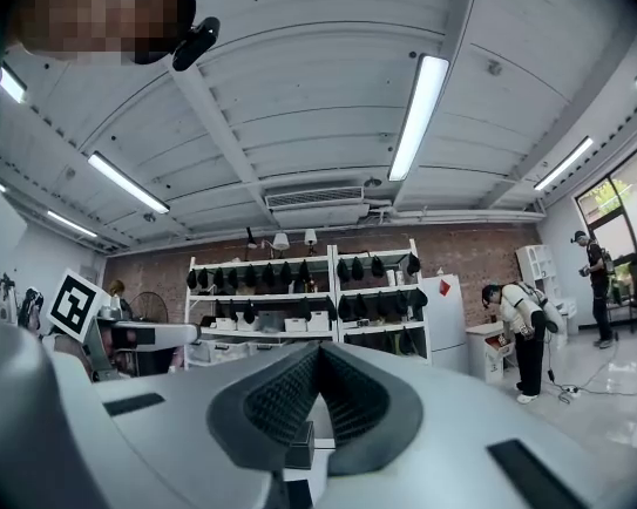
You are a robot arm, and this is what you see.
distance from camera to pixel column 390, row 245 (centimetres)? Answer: 286.8 centimetres.
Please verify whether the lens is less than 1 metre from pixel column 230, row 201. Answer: Nope.
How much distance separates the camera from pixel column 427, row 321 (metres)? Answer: 1.791 metres.
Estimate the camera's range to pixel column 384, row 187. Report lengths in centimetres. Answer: 252.5 centimetres.
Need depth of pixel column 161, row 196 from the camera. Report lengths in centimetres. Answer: 234.0 centimetres.
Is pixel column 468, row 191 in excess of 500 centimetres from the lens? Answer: Nope.
